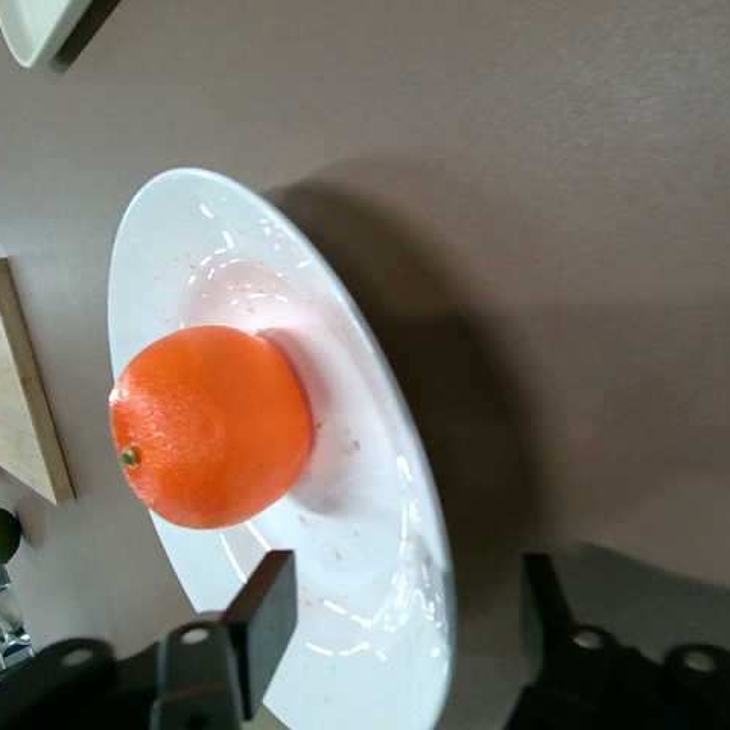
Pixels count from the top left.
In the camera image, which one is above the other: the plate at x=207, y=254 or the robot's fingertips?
In the camera image, the plate at x=207, y=254 is above the robot's fingertips.
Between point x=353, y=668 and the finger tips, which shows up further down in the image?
In the image, point x=353, y=668 appears further down.
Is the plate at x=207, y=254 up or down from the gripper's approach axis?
In the gripper's own frame, the vertical direction toward the plate at x=207, y=254 is up.
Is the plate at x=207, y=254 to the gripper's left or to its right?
Left, as far as I can tell.
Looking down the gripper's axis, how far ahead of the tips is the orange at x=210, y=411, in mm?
That'd be 36 millimeters.
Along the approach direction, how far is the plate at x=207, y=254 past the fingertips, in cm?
Roughly 7.5 centimeters.
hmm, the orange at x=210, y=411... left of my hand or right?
Should be left.
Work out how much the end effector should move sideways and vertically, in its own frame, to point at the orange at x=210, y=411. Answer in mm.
It's 68 millimeters to the left and 41 millimeters up in the gripper's frame.
